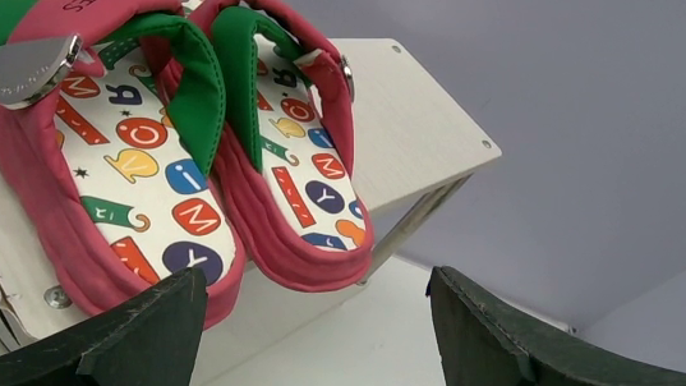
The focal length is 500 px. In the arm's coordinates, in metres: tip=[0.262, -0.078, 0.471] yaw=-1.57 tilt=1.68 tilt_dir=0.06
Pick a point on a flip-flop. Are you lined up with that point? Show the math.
Flip-flop: at (121, 205)
Going straight down, the gripper lands at: (229, 381)
Error right in the picture ≈ -0.062 m
Error up in the picture ≈ 0.067 m
Picture right, in the arm's axes = (cos(yaw), sin(yaw)) = (cos(-1.57), sin(-1.57)) = (0.001, -1.000)
Picture up, in the arm's axes = (-sin(yaw), cos(yaw)) = (1.000, 0.001)
Move = error right × picture right + error up × picture up = -0.062 × (0.001, -1.000) + 0.067 × (1.000, 0.001) = (0.067, 0.062) m
New position = tip + move = (0.262, -0.078) + (0.067, 0.062) = (0.329, -0.016) m
Distance to move = √(0.067² + 0.062²) = 0.091 m
Lined up (within 0.02 m)? 0.091 ≥ 0.02, so no
